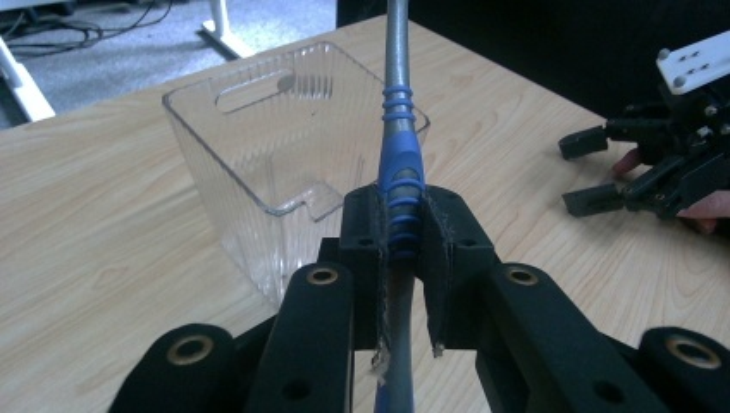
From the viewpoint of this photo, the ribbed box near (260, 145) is 24.4 cm away.
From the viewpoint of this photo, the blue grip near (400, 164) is 11.1 cm away.
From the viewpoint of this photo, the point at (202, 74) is 40.2 cm away.
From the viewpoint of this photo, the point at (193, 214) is 27.8 cm away.
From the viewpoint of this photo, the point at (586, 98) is 117.2 cm away.
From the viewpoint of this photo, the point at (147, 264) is 24.6 cm away.
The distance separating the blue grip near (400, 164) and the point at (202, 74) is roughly 36.9 cm.
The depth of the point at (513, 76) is 48.7 cm.
